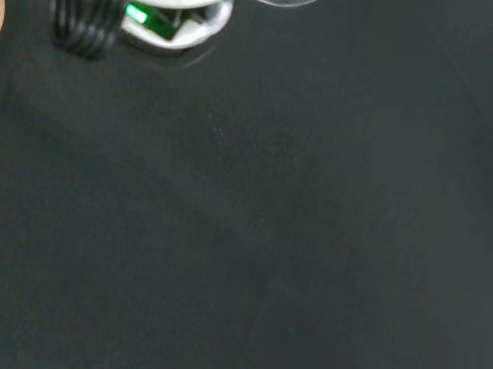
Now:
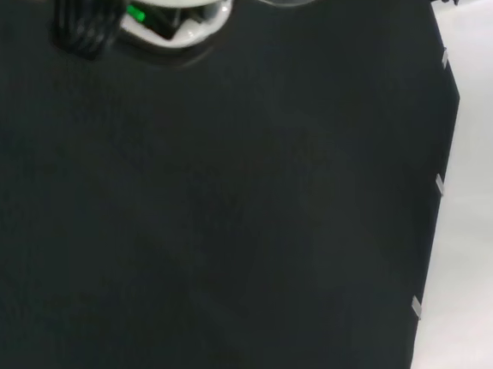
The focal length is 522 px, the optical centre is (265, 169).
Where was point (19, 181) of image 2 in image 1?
[86, 183]
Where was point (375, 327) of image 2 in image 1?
[475, 307]
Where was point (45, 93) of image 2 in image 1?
[100, 96]
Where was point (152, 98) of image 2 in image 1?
[206, 90]
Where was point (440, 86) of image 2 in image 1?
out of view
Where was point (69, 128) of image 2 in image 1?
[128, 128]
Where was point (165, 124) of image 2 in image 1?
[223, 115]
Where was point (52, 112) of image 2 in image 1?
[110, 114]
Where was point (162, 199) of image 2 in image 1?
[229, 189]
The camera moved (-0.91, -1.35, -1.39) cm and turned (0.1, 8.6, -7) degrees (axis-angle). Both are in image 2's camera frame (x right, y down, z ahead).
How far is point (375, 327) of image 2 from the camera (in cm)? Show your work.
Match in image 1: (475, 307)
Lens distortion: small
Without the rotation = (475, 307) rotated by (-0.1, -8.6, 7) degrees = (372, 321)
Disparity in y = 321 - 327 = -6 px, too small to triangulate
Depth by eye: about 71.6 cm
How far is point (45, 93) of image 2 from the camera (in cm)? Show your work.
Match in image 1: (100, 96)
Lens distortion: small
Without the rotation = (100, 96) rotated by (-0.1, -8.6, 7) degrees = (20, 67)
Disparity in y = 67 - 93 = -26 px
Pixels from centre = 67 - 169 = -102 px
Depth = (focal length * move down - pixels from centre * move ahead) / disparity = (522 * (-1.35) - (-102) * (-1.39)) / (-26) = (-704.7 - 141.78) / (-26) = -846.48 / (-26) = 32.6 cm
